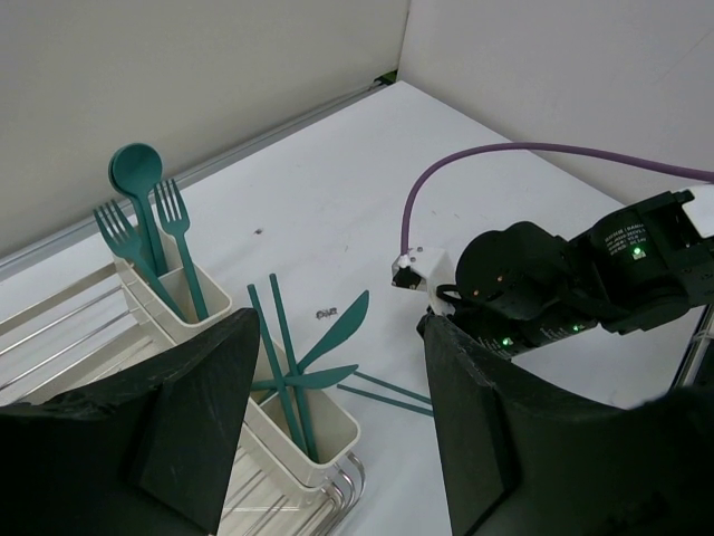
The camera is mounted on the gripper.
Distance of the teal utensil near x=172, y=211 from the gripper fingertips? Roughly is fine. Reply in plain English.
The teal utensil near x=172, y=211 sits 28 cm from the gripper's fingertips.
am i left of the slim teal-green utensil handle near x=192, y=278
No.
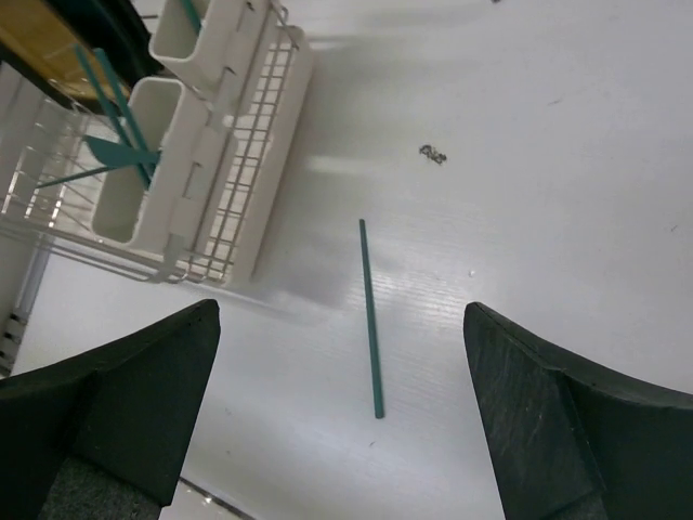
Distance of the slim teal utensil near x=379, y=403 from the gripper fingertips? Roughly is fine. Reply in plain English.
The slim teal utensil near x=379, y=403 sits 26 cm from the gripper's fingertips.
